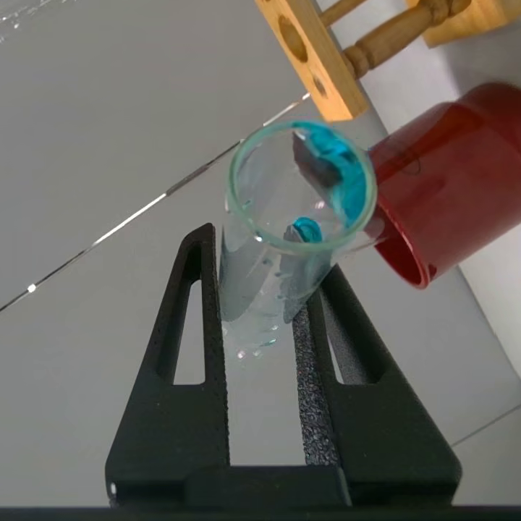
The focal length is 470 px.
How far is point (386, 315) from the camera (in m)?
0.482
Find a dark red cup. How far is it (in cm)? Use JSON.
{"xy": [472, 161], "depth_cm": 22.3}
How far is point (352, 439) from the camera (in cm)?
7.1
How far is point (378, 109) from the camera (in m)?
0.412
